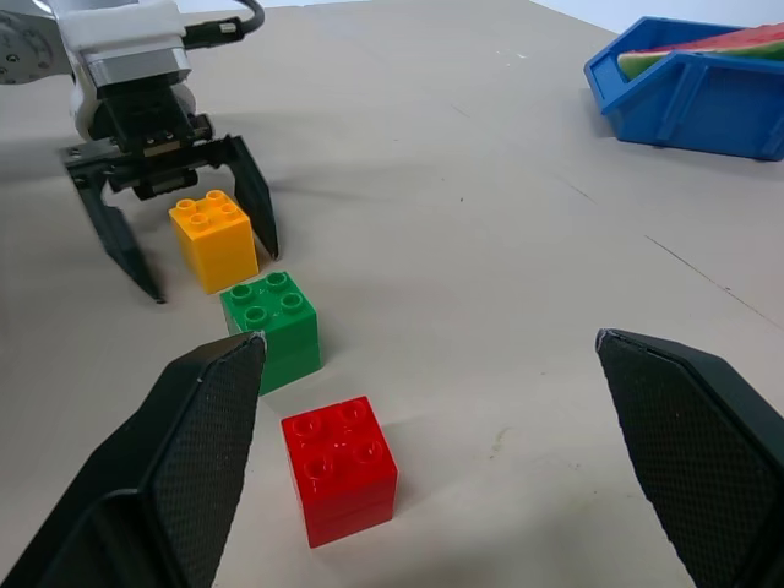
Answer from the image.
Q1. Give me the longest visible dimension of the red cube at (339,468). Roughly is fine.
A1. 4 cm or so.

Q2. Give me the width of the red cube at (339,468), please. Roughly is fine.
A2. Around 3 cm, I'd say.

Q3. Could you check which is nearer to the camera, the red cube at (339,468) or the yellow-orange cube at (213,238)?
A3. The red cube is closer.

